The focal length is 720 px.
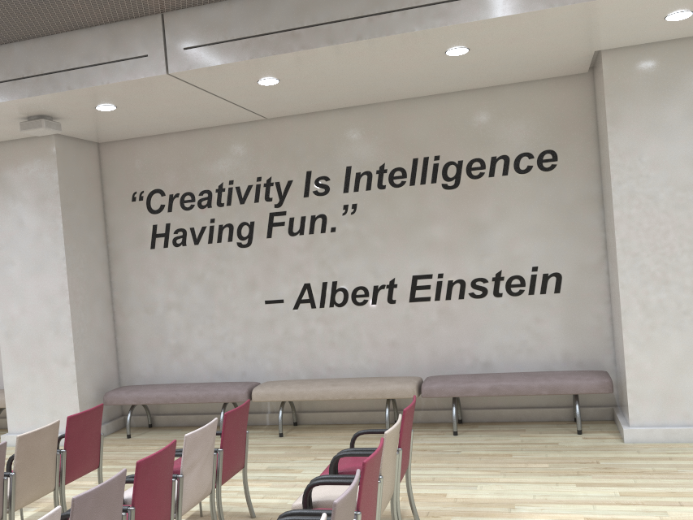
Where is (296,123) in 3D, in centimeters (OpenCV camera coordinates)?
(-57, -155, 815)

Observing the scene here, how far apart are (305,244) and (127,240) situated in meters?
2.29

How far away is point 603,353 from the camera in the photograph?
741 centimetres

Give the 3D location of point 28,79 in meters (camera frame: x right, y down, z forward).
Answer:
(-2.79, -1.59, 6.25)

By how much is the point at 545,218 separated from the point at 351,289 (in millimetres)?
2198

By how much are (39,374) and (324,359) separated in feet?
10.7

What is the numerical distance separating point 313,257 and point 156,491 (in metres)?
4.43

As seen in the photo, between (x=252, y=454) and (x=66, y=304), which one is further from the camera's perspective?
(x=66, y=304)

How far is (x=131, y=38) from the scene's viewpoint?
5.99 m

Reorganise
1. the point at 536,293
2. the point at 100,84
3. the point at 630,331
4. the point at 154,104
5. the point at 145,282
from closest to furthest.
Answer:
1. the point at 100,84
2. the point at 630,331
3. the point at 154,104
4. the point at 536,293
5. the point at 145,282

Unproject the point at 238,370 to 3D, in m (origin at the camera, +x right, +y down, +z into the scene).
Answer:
(-1.27, 1.30, 8.41)

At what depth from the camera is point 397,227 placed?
25.9ft

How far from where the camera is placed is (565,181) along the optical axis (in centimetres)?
746

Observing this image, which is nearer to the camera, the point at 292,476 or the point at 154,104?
the point at 292,476

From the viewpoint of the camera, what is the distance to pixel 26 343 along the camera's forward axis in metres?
8.14

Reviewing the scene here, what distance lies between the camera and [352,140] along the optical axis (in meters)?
7.99

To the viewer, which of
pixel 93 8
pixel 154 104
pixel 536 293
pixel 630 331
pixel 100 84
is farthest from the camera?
pixel 536 293

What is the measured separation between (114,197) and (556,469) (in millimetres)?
5900

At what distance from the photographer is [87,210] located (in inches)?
333

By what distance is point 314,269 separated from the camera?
815 cm

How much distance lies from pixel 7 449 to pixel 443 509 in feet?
17.6

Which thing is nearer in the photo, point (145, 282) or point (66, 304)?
point (66, 304)

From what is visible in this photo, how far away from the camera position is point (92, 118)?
732cm
